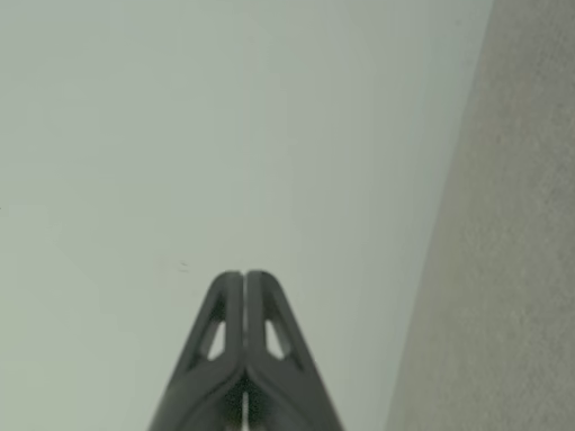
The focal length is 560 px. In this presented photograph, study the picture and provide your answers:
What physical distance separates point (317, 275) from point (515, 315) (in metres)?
0.434

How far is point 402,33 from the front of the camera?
56.2 centimetres

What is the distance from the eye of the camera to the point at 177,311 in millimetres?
751

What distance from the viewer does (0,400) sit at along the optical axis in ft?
2.762

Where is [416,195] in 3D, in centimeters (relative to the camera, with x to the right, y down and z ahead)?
(15.0, -2.4, 66.2)

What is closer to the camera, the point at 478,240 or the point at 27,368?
the point at 478,240

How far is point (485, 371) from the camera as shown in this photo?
32.9cm

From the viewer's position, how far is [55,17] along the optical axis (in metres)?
0.544

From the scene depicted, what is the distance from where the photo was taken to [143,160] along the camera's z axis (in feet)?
2.061

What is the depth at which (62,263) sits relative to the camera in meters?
0.705

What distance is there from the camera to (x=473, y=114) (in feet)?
1.239

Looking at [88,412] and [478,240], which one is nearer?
[478,240]

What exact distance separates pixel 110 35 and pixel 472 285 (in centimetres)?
42.1

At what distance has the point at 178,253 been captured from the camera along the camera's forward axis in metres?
0.699

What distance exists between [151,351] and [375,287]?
341 millimetres

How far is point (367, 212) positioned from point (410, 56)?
0.184m

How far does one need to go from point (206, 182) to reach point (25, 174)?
217mm

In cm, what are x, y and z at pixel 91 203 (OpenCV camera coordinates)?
(-24.0, -1.6, 65.8)

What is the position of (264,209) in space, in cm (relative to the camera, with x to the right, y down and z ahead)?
(-2.8, -0.7, 66.6)

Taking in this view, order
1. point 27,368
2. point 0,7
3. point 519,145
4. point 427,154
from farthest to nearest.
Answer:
point 27,368 → point 427,154 → point 0,7 → point 519,145

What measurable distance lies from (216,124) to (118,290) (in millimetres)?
282

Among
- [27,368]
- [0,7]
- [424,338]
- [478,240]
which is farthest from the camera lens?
[27,368]

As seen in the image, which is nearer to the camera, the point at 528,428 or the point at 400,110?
the point at 528,428
